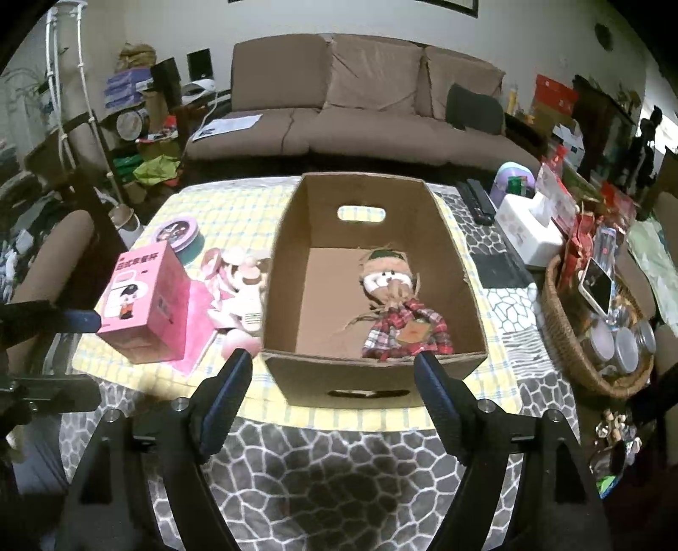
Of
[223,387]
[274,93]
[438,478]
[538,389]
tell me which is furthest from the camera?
[274,93]

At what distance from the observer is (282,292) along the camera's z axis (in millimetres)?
272

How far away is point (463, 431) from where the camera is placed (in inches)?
2.55

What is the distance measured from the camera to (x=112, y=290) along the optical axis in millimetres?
268

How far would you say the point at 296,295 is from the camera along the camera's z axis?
35.5cm

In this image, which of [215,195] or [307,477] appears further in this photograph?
[215,195]

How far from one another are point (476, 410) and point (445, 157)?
1176 mm

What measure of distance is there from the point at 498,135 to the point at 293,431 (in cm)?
171.3

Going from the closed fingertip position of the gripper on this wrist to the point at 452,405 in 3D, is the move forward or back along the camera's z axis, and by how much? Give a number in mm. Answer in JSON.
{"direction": "back", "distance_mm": 54}

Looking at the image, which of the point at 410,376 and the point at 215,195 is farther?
the point at 215,195

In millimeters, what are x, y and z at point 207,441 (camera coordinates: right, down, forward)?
(-39, 49, 63)

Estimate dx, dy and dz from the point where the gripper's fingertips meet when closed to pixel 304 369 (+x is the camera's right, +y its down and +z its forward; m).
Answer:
(-0.023, 0.030, 0.062)

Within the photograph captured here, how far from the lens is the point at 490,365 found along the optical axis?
0.317 meters

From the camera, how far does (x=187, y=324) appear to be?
354mm

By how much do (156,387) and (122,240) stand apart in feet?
2.997

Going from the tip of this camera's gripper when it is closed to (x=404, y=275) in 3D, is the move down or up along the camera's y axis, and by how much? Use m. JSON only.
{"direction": "up", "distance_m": 0.046}

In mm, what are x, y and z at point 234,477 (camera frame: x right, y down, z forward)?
(-115, 227, 225)

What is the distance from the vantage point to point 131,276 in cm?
28.4

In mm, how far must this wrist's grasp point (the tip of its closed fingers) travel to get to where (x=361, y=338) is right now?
228

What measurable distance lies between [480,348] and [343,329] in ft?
0.668

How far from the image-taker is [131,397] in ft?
0.889

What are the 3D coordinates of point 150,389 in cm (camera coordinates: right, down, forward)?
(-26.2, 15.4, 28.3)

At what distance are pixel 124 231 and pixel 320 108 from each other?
48.69 inches

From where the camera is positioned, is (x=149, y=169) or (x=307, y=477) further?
(x=149, y=169)

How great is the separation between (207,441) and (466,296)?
236mm

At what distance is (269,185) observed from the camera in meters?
0.623

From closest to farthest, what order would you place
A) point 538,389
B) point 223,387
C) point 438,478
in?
point 223,387, point 438,478, point 538,389
